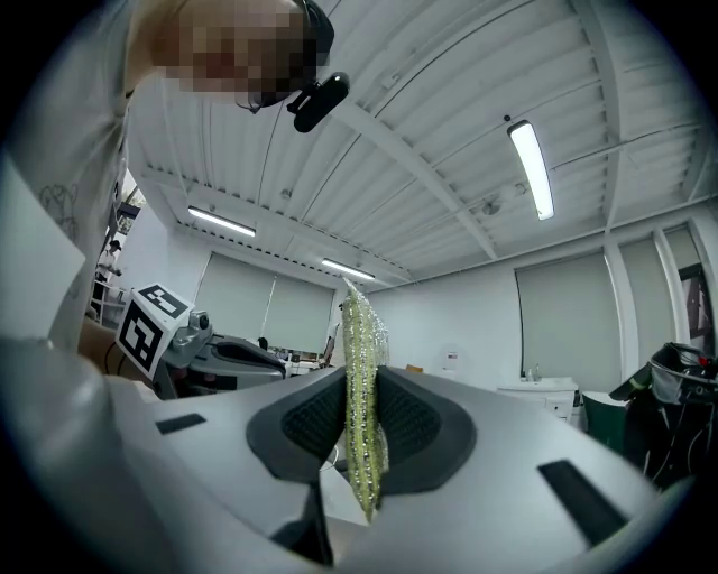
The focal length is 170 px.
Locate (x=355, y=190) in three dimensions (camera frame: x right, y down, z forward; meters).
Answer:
(-0.101, -1.121, 1.852)

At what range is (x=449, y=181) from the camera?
5.009 feet

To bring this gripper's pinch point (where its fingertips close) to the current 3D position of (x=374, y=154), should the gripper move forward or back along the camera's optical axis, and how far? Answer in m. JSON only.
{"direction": "forward", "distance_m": 1.283}

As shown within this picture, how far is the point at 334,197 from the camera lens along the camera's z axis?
6.591ft

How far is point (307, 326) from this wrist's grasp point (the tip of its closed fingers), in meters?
4.733

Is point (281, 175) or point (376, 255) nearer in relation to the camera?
point (281, 175)

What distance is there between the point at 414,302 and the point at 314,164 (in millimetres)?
3281

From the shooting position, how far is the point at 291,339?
4.166 metres

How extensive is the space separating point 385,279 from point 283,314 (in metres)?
2.845

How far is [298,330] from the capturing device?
431.2cm

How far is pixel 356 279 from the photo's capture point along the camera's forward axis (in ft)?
16.316

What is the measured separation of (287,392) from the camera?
65 mm

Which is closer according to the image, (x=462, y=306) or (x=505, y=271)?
(x=505, y=271)

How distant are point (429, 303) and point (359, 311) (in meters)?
3.681

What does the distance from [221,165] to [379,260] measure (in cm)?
303.4

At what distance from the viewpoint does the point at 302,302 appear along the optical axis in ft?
14.741

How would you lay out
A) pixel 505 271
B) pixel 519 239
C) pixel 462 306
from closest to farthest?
1. pixel 519 239
2. pixel 505 271
3. pixel 462 306

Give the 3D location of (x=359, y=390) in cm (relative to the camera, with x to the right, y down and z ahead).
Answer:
(-0.2, 6.0, 8.8)

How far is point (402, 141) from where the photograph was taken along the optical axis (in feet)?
3.950

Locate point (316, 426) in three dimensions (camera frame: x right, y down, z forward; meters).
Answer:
(-0.023, 0.069, 0.067)

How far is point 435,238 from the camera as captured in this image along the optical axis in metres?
2.530

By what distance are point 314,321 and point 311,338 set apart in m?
0.474

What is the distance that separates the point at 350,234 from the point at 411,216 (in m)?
1.048

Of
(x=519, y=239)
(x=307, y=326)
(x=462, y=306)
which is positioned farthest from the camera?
(x=307, y=326)

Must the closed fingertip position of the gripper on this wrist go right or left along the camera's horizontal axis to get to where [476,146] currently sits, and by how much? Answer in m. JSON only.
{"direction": "right", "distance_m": 1.007}

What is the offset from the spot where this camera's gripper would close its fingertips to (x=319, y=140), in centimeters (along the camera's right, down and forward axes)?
(-41.0, -140.9, 118.2)
